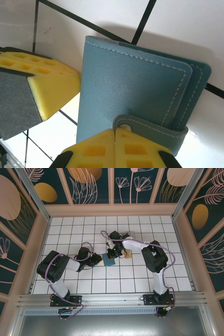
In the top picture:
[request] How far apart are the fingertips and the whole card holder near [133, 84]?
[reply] 1.5 inches.
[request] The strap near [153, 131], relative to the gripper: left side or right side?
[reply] Right.
